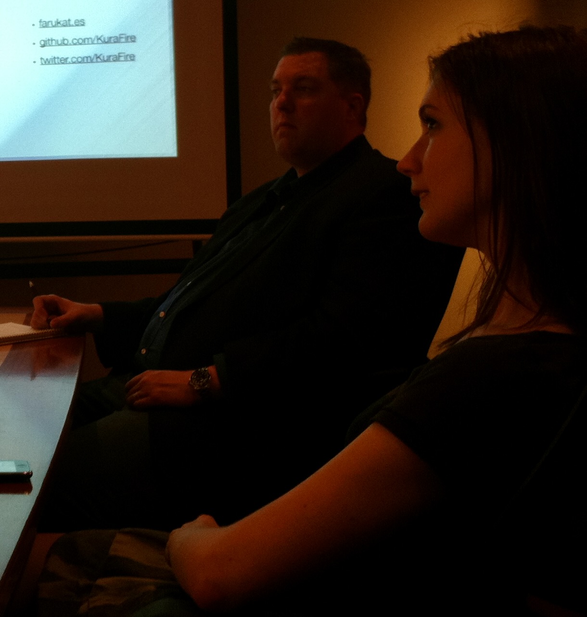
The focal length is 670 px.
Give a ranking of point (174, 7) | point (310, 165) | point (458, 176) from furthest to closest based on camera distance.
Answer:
point (174, 7) → point (310, 165) → point (458, 176)

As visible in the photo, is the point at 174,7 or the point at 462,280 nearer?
the point at 174,7

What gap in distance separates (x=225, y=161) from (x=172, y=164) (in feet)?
0.63

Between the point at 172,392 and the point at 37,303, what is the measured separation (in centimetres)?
50

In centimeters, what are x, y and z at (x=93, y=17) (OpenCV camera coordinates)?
(-71, -103, 238)

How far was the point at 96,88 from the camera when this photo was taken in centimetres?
243

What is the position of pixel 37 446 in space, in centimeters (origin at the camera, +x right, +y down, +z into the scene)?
(-32, 17, 84)

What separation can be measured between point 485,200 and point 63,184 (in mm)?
2040

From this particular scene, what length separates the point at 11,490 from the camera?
71 centimetres

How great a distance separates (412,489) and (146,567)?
1.14 feet

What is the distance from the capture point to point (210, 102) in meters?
2.42

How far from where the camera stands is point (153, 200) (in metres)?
2.47

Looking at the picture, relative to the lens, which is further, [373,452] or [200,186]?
[200,186]

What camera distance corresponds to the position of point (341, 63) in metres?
1.84

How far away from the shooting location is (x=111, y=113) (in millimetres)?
2449

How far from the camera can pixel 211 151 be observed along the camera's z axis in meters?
2.46

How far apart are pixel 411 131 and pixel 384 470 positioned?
2405 mm

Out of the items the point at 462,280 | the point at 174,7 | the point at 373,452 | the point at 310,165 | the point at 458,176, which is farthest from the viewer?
the point at 462,280

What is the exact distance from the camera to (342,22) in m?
2.70

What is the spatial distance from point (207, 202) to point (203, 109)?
33 centimetres

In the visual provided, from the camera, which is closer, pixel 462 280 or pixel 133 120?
pixel 133 120

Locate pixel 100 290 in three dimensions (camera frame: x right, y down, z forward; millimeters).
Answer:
(-801, -75, 2805)

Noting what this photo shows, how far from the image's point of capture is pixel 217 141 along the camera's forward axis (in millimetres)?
2449
